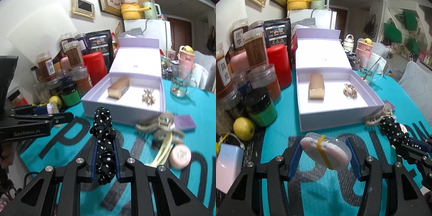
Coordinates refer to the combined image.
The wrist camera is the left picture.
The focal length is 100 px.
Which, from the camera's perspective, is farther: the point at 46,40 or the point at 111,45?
the point at 111,45

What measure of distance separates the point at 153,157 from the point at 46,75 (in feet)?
1.388

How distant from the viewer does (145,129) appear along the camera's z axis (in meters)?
0.210

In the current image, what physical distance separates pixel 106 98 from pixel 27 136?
11.78 inches

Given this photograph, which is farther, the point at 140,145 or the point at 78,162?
the point at 140,145

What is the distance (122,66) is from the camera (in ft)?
1.384

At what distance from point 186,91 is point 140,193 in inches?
16.34

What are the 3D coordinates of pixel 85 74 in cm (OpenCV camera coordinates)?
(-8.5, -13.2, 37.7)

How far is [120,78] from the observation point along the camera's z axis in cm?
40.3

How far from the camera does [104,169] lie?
0.080 metres

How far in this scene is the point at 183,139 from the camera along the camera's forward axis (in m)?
0.193

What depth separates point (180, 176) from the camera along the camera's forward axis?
12.8 centimetres

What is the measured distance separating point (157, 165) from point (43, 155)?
259 millimetres

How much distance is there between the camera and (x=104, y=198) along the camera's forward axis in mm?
124

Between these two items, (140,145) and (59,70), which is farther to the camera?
(59,70)

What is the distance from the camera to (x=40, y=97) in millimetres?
377

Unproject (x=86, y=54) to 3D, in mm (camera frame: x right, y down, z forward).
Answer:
(-98, -247, 419)
